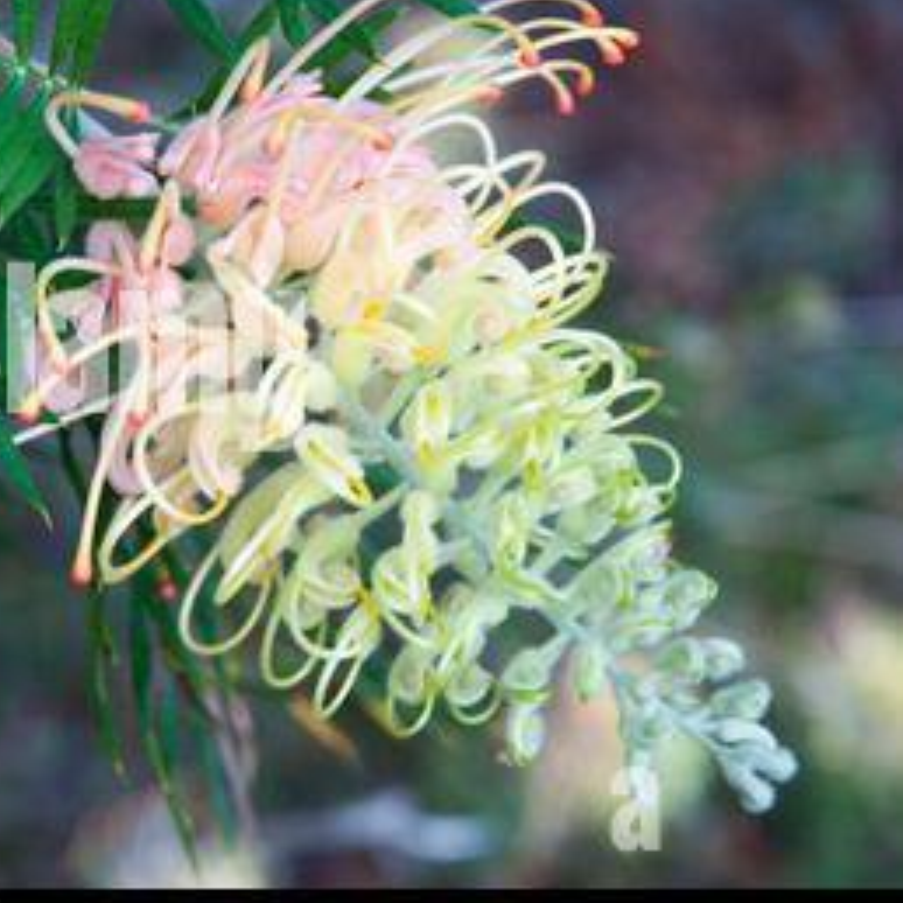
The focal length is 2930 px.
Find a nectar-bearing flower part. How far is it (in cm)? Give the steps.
Location: (386, 397)
Edges: (211, 110), (757, 810)
Span in the image = sqrt((757 - 211)**2 + (810 - 110)**2) = 888 px
Physical span ~ 13.1 cm
Distance from the camera = focal length * physical span / span in the image = 2930 * 13.1 / 888 = 43.2 cm
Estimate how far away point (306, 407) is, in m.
0.430
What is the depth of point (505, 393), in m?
0.431
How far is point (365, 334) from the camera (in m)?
0.424
